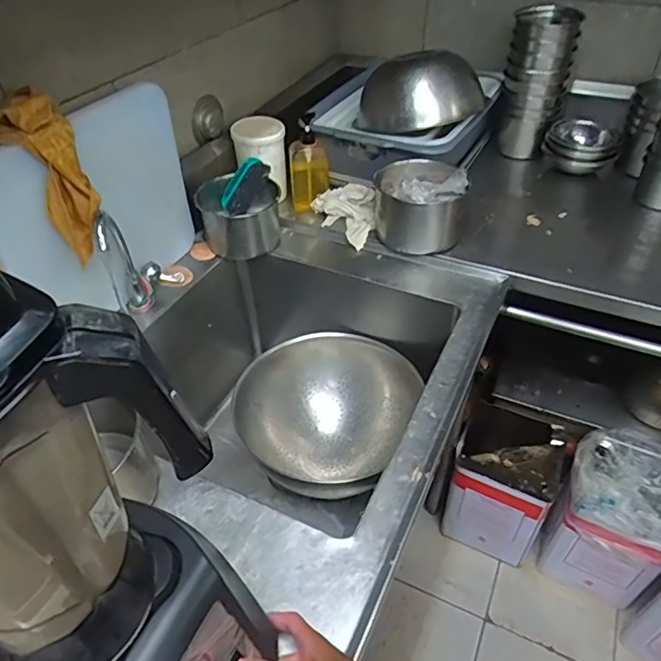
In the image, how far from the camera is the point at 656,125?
1142 millimetres

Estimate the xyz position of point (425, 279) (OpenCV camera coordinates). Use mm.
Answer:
(191, -102, 1068)

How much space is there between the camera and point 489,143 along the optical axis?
141.4 centimetres

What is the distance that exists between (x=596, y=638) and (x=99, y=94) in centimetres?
166.4

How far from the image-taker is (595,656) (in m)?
1.33

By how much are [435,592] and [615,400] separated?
2.347ft

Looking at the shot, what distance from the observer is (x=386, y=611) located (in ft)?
4.47

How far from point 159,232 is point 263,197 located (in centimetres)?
23.9

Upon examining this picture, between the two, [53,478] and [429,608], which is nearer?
[53,478]

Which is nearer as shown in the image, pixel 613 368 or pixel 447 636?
pixel 447 636

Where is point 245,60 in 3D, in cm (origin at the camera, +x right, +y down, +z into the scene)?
(-19.7, -62.7, 123.8)

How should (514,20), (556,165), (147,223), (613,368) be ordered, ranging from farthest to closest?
(613,368), (556,165), (514,20), (147,223)

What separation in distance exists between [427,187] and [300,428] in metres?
0.57

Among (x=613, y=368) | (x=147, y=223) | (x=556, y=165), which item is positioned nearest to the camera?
(x=147, y=223)

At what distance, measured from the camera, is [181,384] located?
118.4 cm

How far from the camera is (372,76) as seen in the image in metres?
1.22

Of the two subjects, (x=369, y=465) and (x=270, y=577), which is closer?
(x=270, y=577)

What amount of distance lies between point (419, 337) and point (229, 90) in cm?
70.6

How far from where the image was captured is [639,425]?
140.4 centimetres

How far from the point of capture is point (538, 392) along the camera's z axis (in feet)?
4.95

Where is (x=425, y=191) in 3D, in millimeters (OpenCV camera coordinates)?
(194, -284, 1087)

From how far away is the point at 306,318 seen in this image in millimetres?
1236

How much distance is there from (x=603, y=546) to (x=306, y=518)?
27.72 inches
